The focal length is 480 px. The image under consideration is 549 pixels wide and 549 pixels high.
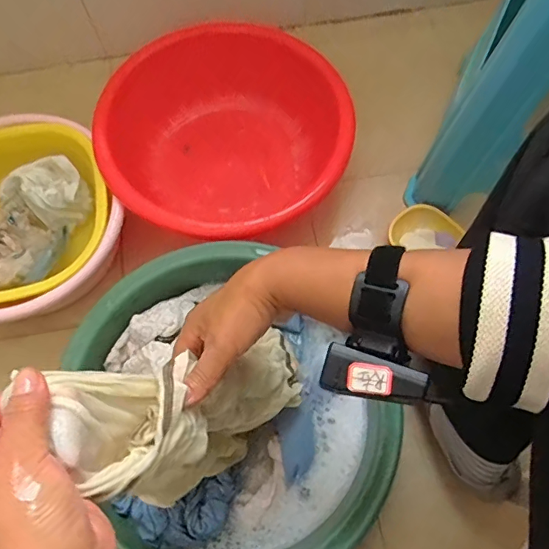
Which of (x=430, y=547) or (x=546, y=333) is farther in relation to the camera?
(x=430, y=547)

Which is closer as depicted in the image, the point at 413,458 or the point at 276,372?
the point at 276,372

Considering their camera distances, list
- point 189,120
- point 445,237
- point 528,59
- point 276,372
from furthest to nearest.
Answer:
point 189,120 → point 445,237 → point 528,59 → point 276,372

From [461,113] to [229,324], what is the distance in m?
0.507

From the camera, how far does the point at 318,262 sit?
1.085 ft

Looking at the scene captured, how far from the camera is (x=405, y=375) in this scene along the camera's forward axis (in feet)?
1.024

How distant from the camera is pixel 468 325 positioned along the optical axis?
0.275 metres

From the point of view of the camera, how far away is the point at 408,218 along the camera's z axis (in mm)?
728

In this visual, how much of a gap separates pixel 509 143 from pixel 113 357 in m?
0.609

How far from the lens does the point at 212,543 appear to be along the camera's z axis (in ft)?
1.696

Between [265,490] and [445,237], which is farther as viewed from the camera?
[445,237]

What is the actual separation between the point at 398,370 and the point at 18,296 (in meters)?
0.499

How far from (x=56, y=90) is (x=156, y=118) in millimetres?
262

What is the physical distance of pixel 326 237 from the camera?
778mm

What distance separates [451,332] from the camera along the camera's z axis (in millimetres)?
288

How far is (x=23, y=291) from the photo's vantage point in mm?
604

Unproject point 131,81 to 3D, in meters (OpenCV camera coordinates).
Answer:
(-0.227, -0.306, 0.759)

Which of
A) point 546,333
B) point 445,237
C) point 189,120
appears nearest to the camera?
point 546,333

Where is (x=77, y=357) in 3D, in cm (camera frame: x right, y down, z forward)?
(-22.0, 9.3, 53.3)

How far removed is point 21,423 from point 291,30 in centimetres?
89.5

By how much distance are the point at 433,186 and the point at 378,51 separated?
390 mm

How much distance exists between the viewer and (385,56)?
987 millimetres

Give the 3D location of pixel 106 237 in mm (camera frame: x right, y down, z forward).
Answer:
(-225, -49, 642)
